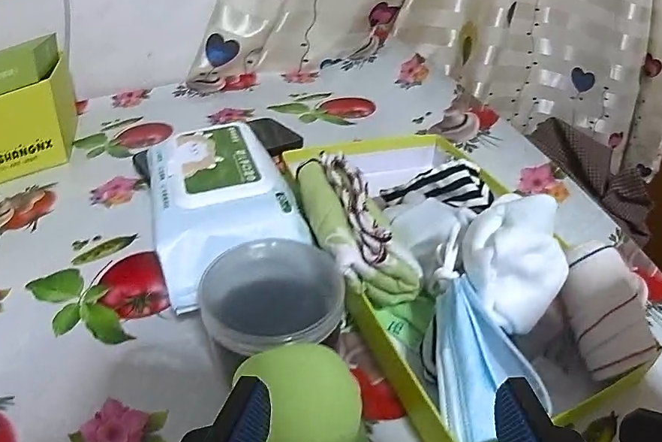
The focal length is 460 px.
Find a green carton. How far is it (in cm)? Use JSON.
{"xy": [25, 64], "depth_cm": 31.3}
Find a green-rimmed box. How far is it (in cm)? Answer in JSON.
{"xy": [387, 162], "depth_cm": 41.2}
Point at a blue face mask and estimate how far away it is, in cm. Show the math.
Position in the image: (470, 355)
Endpoints: (435, 381), (510, 340)
Span in the image = √((510 − 435)² + (381 − 340)²) = 85 px
True span ≈ 4.1 cm
Distance from the camera = focal length × true span / span in the image = 460 × 4.1 / 85 = 22.2 cm
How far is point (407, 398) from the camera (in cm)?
22.4
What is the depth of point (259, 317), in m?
0.199
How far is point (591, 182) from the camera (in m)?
0.663
